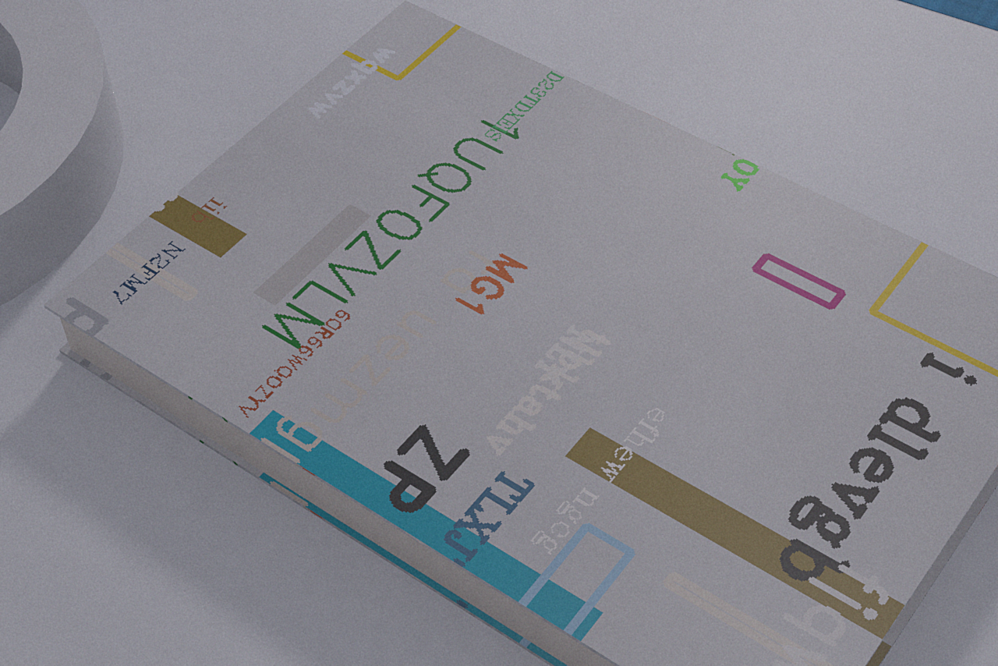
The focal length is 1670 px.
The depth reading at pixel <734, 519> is 31.3 centimetres.
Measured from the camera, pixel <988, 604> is 31.9 centimetres away.
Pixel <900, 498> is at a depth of 31.6 centimetres.
